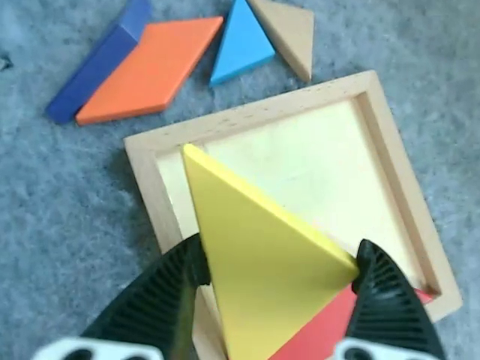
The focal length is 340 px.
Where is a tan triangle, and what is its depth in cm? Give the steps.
Position in the image: (289, 29)
Edges: (272, 44), (313, 20)
Size in pixels = sqrt((313 - 272)^2 + (44 - 20)^2) = 48 px
Real size ≈ 2.3 cm
Depth = focal length * real size / size in pixels = 340 * 2.3 / 48 = 16.3 cm
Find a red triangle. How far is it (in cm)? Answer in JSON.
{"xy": [322, 334], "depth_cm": 14.1}
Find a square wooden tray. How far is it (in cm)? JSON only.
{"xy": [255, 109], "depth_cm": 14.8}
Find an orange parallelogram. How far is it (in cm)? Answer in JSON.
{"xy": [151, 67], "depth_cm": 13.8}
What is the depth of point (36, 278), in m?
0.126
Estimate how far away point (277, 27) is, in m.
0.157
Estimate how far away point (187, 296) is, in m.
0.096
